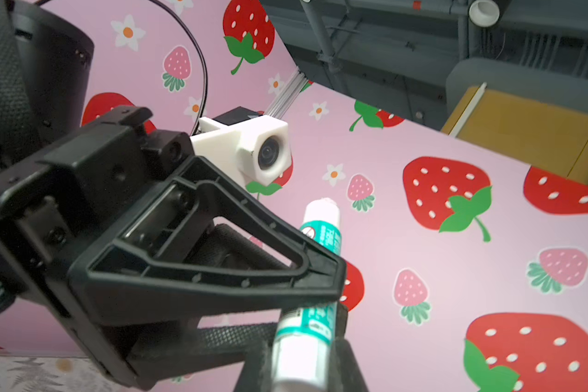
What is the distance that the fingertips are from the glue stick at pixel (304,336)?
0.8cm in a straight line.

